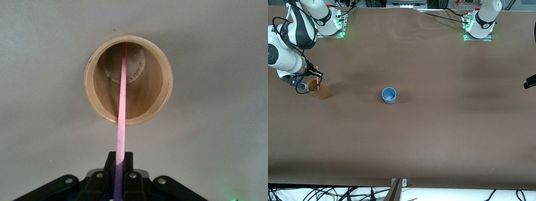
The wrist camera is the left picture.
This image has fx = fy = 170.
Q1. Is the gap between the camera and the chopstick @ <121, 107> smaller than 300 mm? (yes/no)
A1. yes

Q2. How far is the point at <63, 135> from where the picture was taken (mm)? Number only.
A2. 300

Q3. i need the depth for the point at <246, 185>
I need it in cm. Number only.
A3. 40.1

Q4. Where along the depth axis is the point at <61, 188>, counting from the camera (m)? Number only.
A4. 0.102

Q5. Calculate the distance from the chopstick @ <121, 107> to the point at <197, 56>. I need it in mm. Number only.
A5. 169

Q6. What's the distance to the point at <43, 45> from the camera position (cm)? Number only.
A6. 24.2

